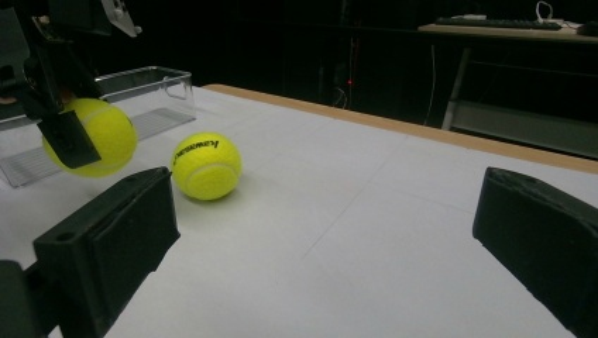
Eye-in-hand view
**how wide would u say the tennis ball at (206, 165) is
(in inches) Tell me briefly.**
To fit around the tennis ball at (206, 165), the fingers should spread 2.5 in.

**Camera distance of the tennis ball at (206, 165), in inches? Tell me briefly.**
The tennis ball at (206, 165) sits 10.5 in from the camera.

